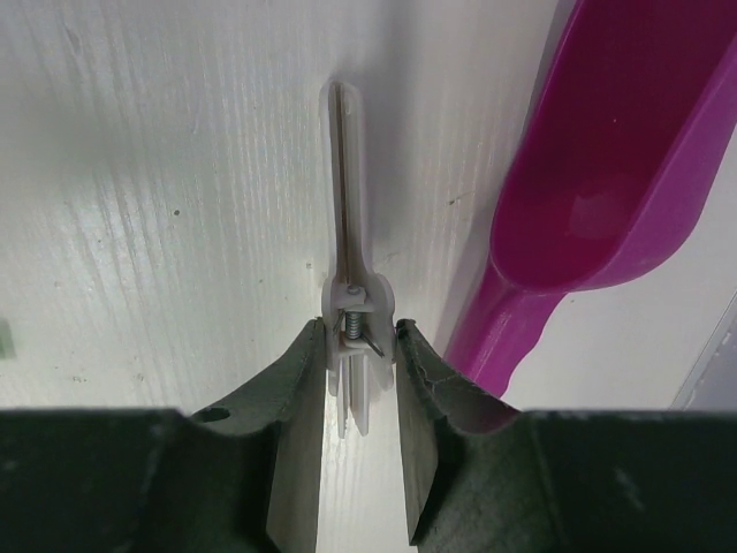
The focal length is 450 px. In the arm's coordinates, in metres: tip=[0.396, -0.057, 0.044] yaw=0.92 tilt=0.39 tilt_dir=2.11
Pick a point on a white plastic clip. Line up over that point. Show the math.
White plastic clip: at (357, 294)
Going straight down, the gripper lands at: (362, 328)
Error right in the picture: about -0.001 m
Error up in the picture: about 0.011 m
Picture right, in the arm's axes = (cos(yaw), sin(yaw)) = (cos(0.92), sin(0.92)) = (0.606, 0.796)
Picture up, in the arm's axes = (-sin(yaw), cos(yaw)) = (-0.796, 0.606)
Move = error right * picture right + error up * picture up = -0.001 * (0.606, 0.796) + 0.011 * (-0.796, 0.606) = (-0.009, 0.006) m
Target = tip + move = (0.396, -0.057) + (-0.009, 0.006) = (0.387, -0.051) m
Length of the move = sqrt((-0.009)^2 + 0.006^2) = 0.011 m
Lined up before the move (within 0.02 m)? 0.011 < 0.02, so yes
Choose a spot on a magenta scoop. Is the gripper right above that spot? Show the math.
Magenta scoop: at (607, 184)
Going straight down, the gripper lands at: (362, 328)
Error right in the picture: about 0.069 m
Error up in the picture: about 0.049 m
Picture right, in the arm's axes = (cos(yaw), sin(yaw)) = (cos(0.92), sin(0.92)) = (0.606, 0.796)
Picture up, in the arm's axes = (-sin(yaw), cos(yaw)) = (-0.796, 0.606)
Move = error right * picture right + error up * picture up = 0.069 * (0.606, 0.796) + 0.049 * (-0.796, 0.606) = (0.003, 0.085) m
Target = tip + move = (0.396, -0.057) + (0.003, 0.085) = (0.399, 0.028) m
Length of the move = sqrt(0.003^2 + 0.085^2) = 0.085 m
Lined up (within 0.02 m)? 0.085 >= 0.02, so no
